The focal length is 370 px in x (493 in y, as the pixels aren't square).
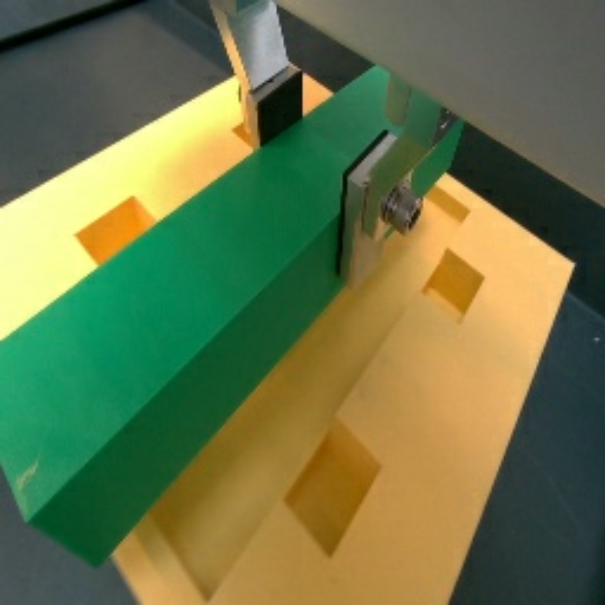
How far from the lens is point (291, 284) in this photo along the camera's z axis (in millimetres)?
114

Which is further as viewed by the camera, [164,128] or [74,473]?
[164,128]

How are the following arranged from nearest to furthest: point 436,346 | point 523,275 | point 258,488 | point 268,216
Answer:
point 268,216, point 258,488, point 436,346, point 523,275

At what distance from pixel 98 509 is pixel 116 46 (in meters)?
0.385

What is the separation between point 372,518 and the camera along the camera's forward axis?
0.131m

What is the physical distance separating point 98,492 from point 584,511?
236 mm

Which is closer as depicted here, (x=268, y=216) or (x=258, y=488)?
(x=268, y=216)

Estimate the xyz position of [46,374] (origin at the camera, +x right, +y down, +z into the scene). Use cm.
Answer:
(-6.0, 1.3, 8.7)

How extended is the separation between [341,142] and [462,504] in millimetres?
111

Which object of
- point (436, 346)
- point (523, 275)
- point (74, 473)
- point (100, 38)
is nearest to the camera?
point (74, 473)

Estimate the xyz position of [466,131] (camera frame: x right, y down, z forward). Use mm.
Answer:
(130, -98, 278)

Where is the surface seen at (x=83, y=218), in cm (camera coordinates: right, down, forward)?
(-10.6, -3.1, 18.3)

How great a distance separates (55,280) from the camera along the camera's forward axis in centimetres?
16.5

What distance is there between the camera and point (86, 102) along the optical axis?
1.043ft

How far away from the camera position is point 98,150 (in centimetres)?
29.0

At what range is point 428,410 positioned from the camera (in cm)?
15.4

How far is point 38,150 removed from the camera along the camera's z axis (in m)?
0.282

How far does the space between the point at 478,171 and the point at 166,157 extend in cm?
22.7

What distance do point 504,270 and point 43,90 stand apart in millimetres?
376

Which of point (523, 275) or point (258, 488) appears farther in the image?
point (523, 275)

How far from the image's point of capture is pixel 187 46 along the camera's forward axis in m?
0.383

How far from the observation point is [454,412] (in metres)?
0.155

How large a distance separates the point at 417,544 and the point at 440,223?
5.77 inches
